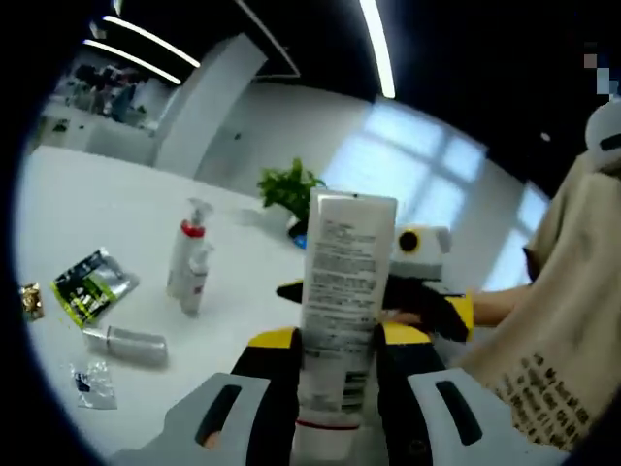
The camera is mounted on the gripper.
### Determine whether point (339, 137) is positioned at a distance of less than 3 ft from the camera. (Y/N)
N

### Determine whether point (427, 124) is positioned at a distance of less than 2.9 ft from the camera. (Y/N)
N

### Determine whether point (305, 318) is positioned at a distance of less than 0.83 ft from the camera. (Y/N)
Y

